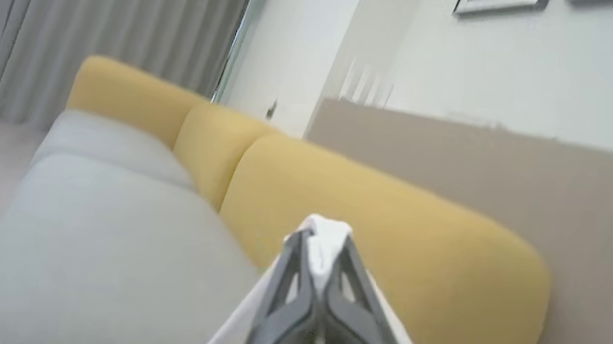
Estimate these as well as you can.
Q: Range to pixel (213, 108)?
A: Estimated at 245.9 centimeters.
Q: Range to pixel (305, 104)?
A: Estimated at 214.6 centimeters.
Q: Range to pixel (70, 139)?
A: Estimated at 170.8 centimeters.
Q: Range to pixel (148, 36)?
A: Estimated at 355.1 centimeters.
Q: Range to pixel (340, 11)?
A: Estimated at 213.4 centimeters.
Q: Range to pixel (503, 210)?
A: Estimated at 100.2 centimeters.
